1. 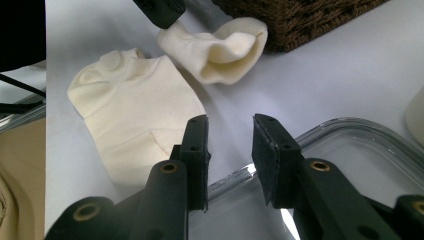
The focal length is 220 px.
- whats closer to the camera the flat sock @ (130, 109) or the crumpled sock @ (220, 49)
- the crumpled sock
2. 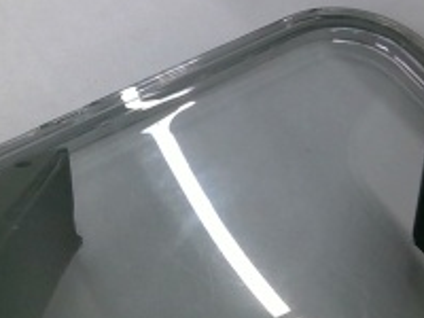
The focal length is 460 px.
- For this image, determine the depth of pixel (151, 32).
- 13.9 cm
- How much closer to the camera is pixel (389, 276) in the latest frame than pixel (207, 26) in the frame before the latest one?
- 11.5 cm
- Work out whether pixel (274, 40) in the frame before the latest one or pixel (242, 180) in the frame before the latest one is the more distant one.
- pixel (274, 40) in the frame before the latest one
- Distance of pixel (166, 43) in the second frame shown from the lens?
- 13.7 cm
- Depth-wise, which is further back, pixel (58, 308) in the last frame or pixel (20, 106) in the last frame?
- pixel (20, 106) in the last frame
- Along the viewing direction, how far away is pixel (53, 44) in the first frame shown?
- 25.0 cm
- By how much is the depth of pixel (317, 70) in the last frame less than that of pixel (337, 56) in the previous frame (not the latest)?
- 3.8 cm
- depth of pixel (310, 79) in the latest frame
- 12.9 cm
